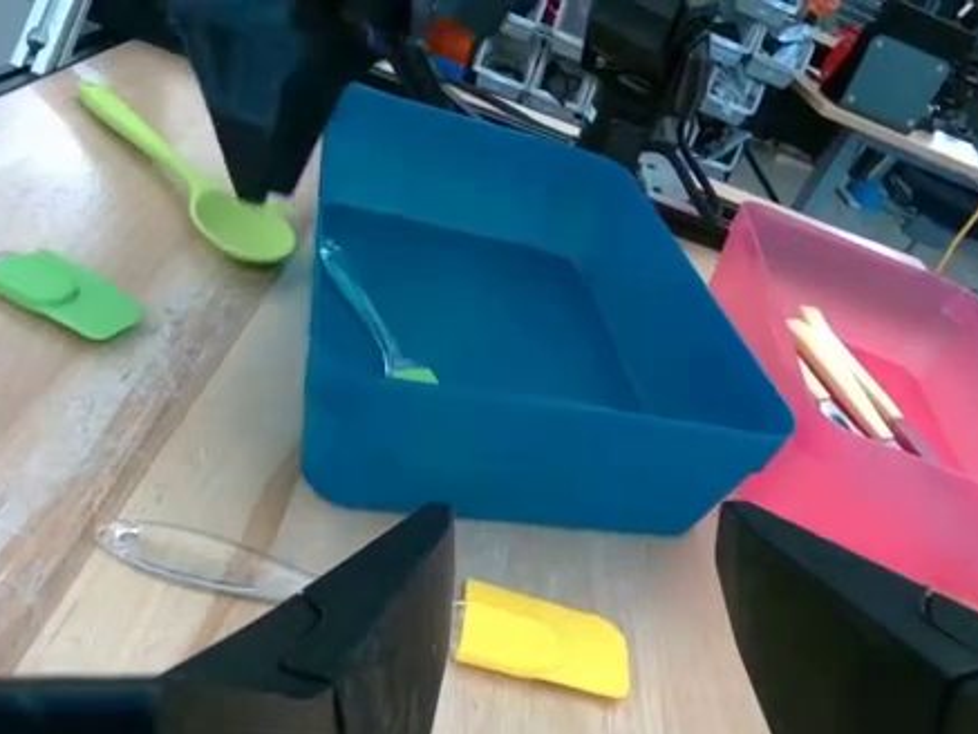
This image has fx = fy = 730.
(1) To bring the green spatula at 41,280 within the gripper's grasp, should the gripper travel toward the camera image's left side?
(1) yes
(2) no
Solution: 1
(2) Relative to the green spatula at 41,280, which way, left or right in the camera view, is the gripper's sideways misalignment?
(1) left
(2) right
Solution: 2
